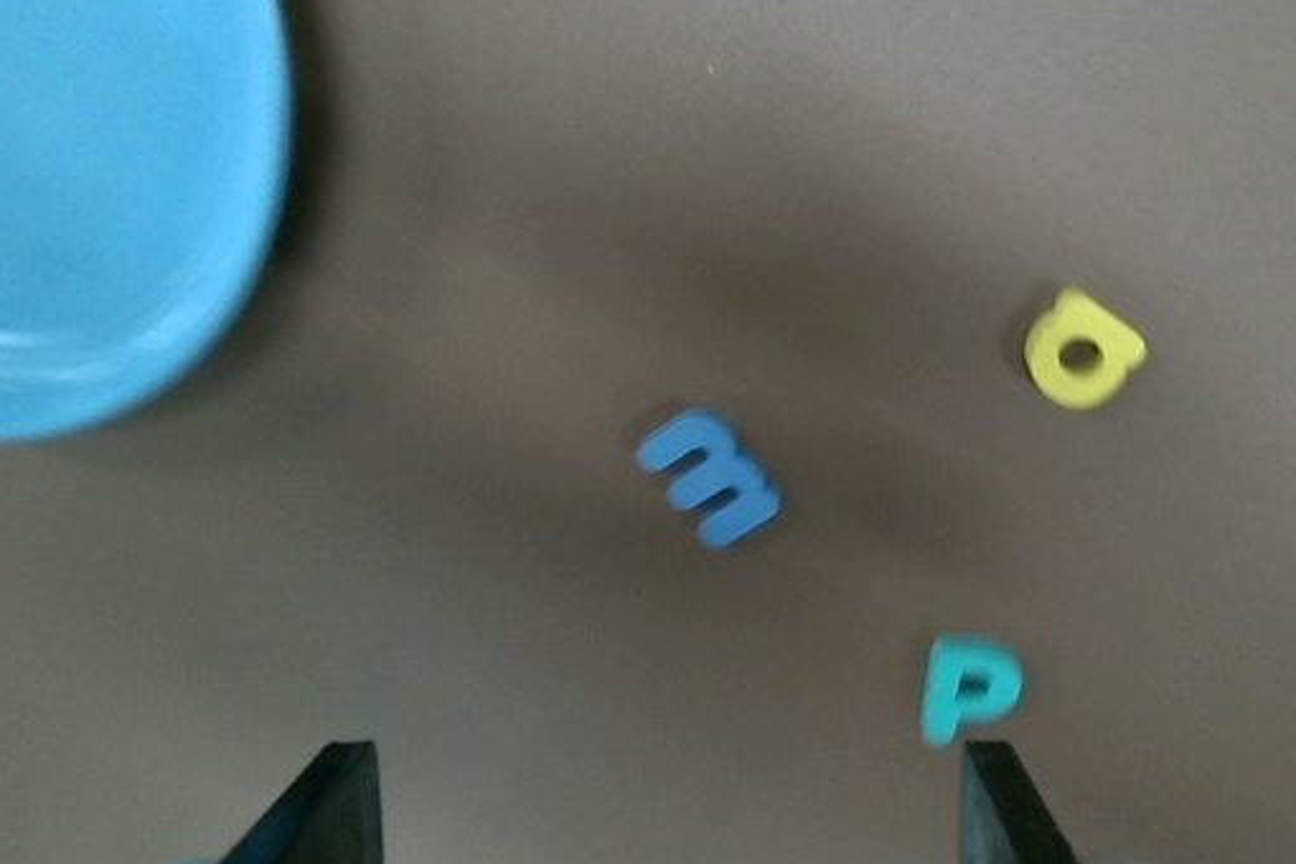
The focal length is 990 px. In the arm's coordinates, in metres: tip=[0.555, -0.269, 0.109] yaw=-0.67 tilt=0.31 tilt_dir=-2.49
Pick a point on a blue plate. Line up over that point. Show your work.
Blue plate: pixel (102, 85)
Spot straight below the gripper: (726, 469)
Gap right in the image ≈ -0.149 m
Gap up in the image ≈ 0.101 m
Image right, in the arm's axes = (cos(yaw), sin(yaw)) = (cos(-0.67), sin(-0.67)) = (0.784, -0.621)
Image up, in the arm's axes = (-sin(yaw), cos(yaw)) = (0.621, 0.784)
Move = gap right × image right + gap up × image up = -0.149 × (0.784, -0.621) + 0.101 × (0.621, 0.784) = (-0.054, 0.172) m
New position = tip + move = (0.555, -0.269) + (-0.054, 0.172) = (0.501, -0.097) m
Length of the move = √((-0.054)² + 0.172²) = 0.180 m
Lined up before the move (within 0.02 m)? 0.180 ≥ 0.02, so no
